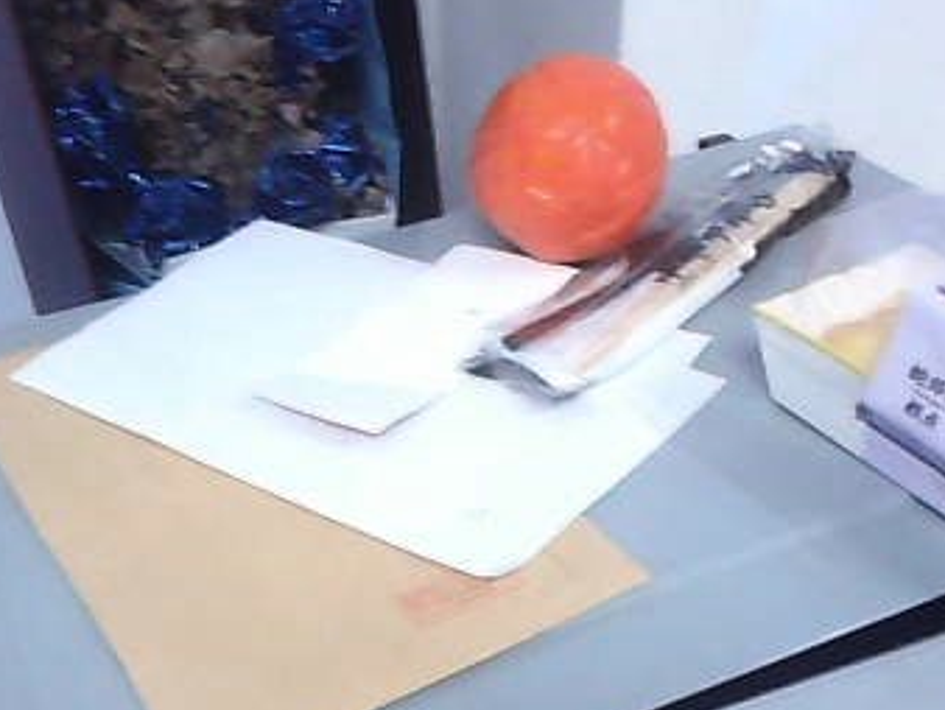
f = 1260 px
Suppose the brown paper envelope leans over sideways onto the orange ball. Which side of the brown paper envelope should be propped, right or left, camera's view?
Right.
To keep a tool well away from the brown paper envelope, on which side of the orange ball should it wait, left or right in the image?
Right.
